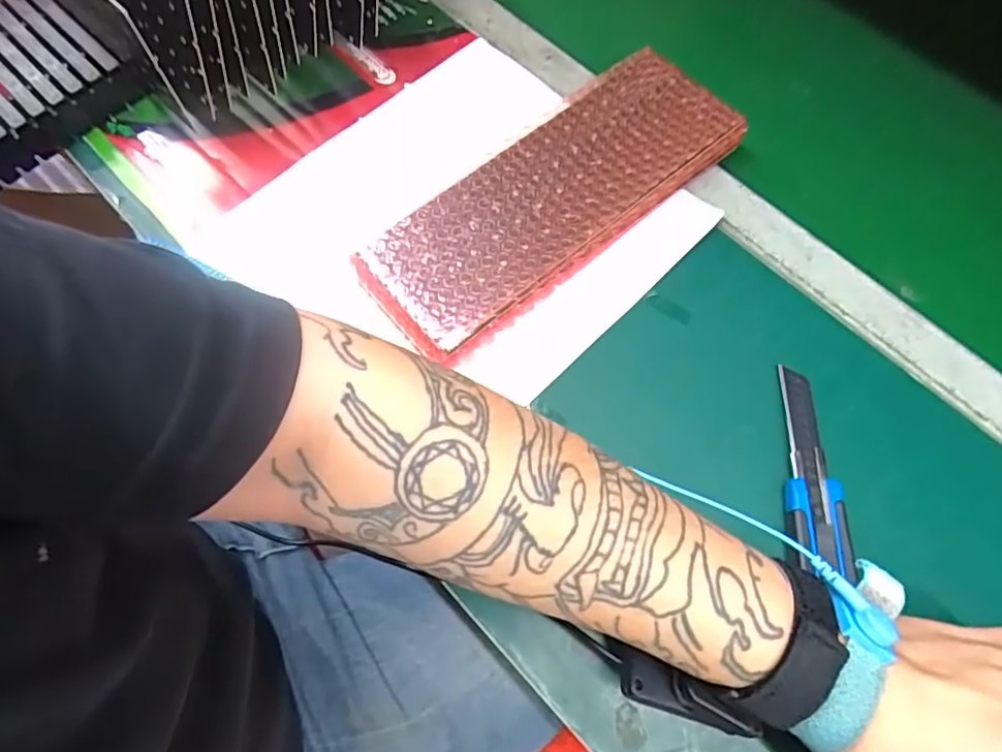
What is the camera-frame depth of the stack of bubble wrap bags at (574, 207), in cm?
41.3
